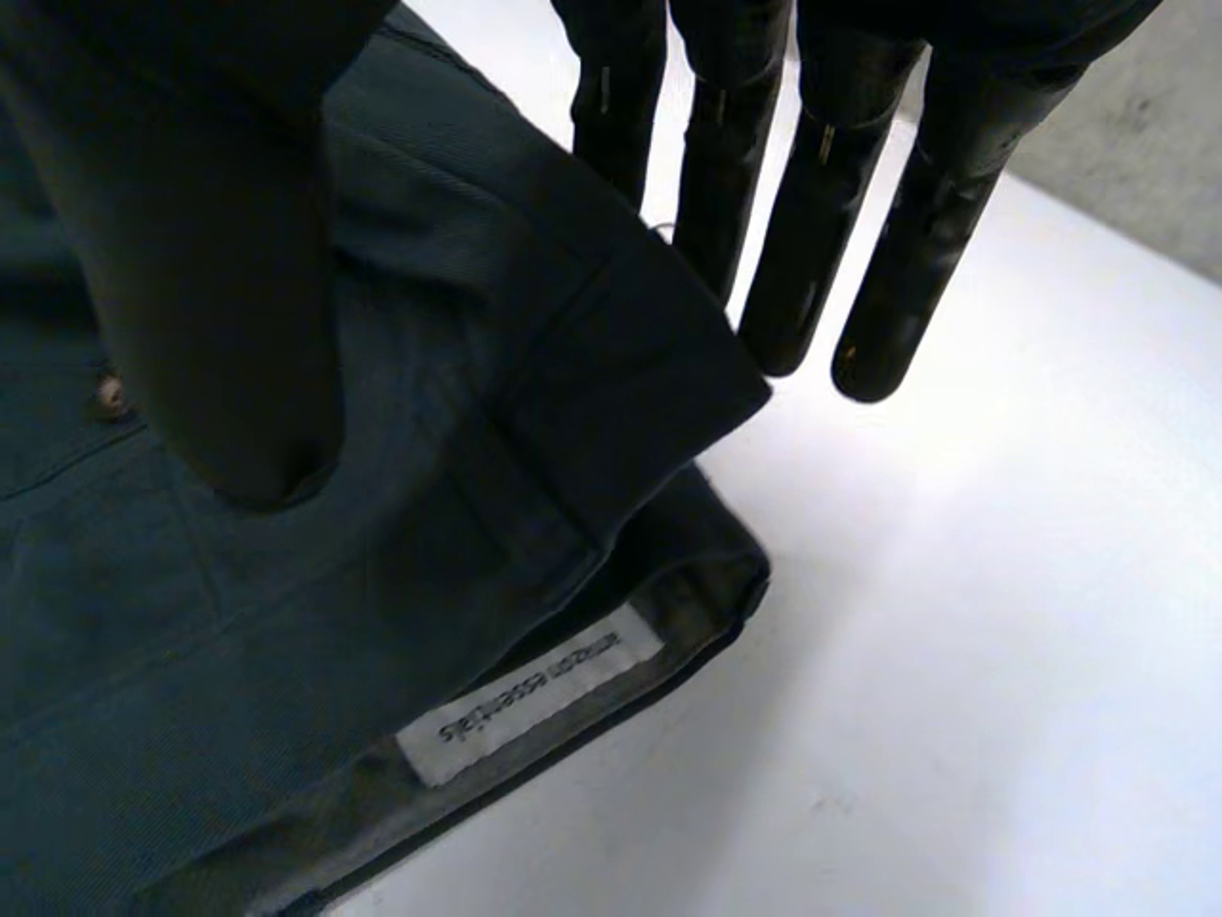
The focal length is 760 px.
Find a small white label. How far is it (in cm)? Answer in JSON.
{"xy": [478, 725], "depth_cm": 18.9}
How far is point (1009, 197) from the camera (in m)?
0.55
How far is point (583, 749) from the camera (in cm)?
19.0
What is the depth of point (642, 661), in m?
0.21
